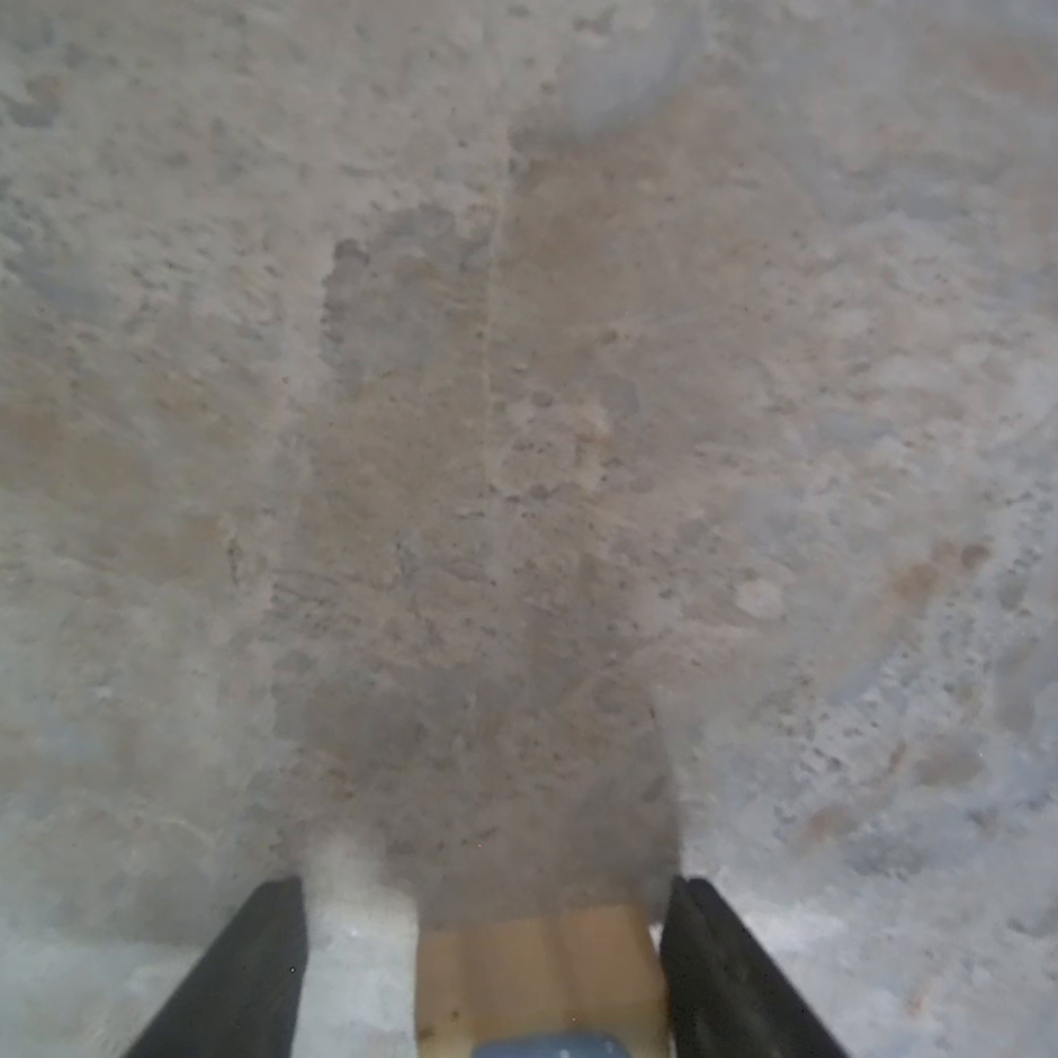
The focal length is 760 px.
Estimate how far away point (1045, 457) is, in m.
0.091
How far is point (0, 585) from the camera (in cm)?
8.7
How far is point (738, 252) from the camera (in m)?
0.084
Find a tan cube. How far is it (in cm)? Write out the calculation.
Position in the image: (541, 997)
Edge pixels: (416, 1030), (666, 1009)
Apparent span = sqrt((666 - 416)^2 + (1030 - 1009)^2) = 251 px
Real span: about 2.9 cm
Distance = focal length * real span / apparent span = 760 * 2.9 / 251 = 8.8 cm
